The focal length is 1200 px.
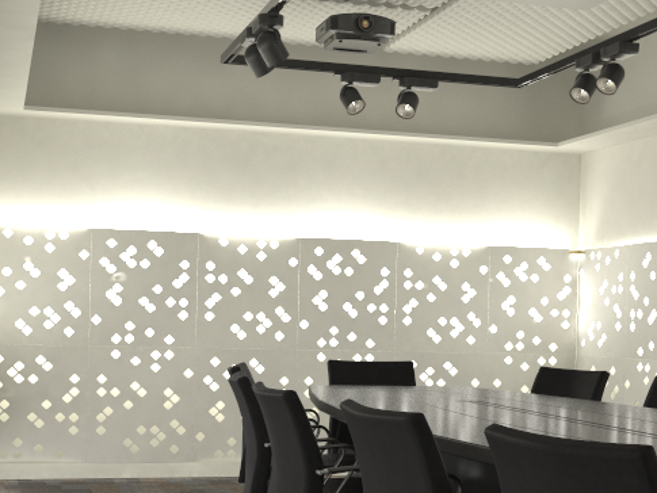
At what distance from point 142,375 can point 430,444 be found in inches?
174

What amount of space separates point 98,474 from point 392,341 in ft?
6.15

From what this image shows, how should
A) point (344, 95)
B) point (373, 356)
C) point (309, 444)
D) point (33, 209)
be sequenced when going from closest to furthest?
1. point (309, 444)
2. point (344, 95)
3. point (33, 209)
4. point (373, 356)

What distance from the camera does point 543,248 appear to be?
7.39 metres

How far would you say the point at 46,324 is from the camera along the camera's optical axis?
673cm

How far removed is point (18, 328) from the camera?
653cm

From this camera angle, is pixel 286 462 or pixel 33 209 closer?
pixel 286 462

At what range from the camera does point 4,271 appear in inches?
263

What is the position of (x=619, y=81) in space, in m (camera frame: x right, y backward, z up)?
(1.17, -4.87, 0.66)

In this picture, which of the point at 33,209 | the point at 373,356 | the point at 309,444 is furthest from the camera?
the point at 373,356

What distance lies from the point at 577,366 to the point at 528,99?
5.54ft

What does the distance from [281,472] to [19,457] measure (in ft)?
12.3

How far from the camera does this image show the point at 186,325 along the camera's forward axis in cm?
680

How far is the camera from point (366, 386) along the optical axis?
16.8 ft

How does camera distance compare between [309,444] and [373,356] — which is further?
[373,356]

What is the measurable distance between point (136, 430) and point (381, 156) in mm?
2193

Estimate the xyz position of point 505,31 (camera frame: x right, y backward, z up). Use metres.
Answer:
(0.94, -6.49, 1.14)

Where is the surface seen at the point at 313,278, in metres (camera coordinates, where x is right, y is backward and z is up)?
(-0.09, -7.00, -0.19)

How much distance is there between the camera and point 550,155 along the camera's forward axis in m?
7.61

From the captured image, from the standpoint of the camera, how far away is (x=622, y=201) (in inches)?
281

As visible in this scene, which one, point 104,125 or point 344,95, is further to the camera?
point 104,125

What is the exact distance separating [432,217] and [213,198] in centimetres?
136

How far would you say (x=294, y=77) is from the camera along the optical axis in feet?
23.6
